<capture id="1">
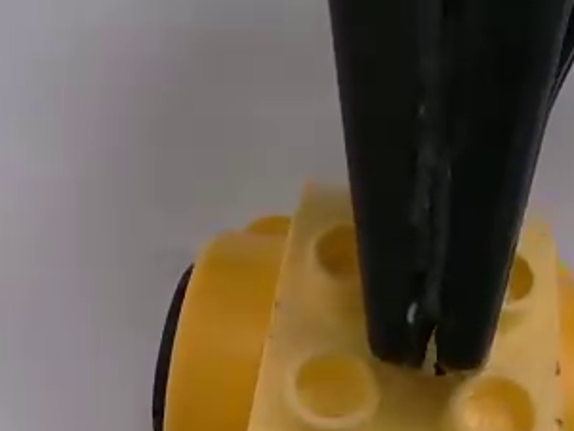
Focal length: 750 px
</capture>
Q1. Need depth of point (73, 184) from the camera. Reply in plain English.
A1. Around 14.5 cm.

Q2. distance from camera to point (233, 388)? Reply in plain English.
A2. About 8.7 cm from the camera.

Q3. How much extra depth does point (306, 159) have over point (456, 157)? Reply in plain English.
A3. It's 8.8 cm farther away.

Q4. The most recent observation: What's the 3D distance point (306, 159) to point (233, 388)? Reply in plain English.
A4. Looks like 7.2 cm.

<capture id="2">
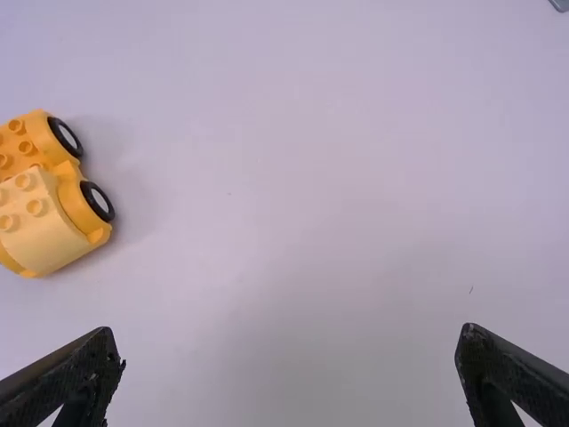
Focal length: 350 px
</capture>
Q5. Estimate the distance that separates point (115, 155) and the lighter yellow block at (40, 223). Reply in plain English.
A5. roughly 6.9 cm

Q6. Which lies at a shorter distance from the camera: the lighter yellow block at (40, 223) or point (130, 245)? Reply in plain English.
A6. It's the lighter yellow block at (40, 223).

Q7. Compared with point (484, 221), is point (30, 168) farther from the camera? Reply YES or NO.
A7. NO

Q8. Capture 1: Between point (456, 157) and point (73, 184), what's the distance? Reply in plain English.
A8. Close to 9.9 cm.

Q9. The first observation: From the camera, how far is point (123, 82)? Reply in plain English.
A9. Approximately 16.4 cm.

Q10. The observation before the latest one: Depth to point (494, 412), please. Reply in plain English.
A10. Close to 7.5 cm.

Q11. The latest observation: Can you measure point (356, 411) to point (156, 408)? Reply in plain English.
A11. About 11.6 cm apart.

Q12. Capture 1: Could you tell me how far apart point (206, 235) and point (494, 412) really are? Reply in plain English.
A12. Somewhere around 7.5 cm.

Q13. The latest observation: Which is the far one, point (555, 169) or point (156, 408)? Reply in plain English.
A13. Point (555, 169) lies farther out.

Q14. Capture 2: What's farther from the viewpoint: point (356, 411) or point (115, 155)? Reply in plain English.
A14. Point (115, 155) is further away.

